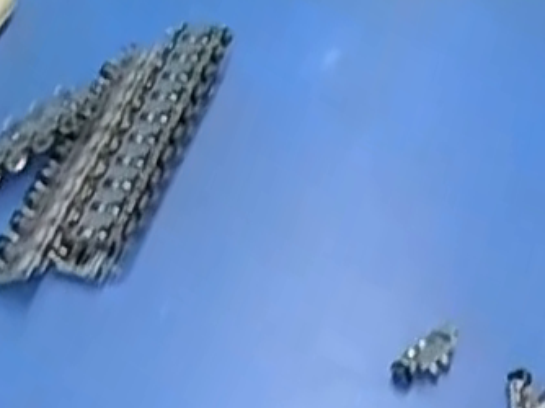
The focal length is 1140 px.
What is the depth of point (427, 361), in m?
0.354
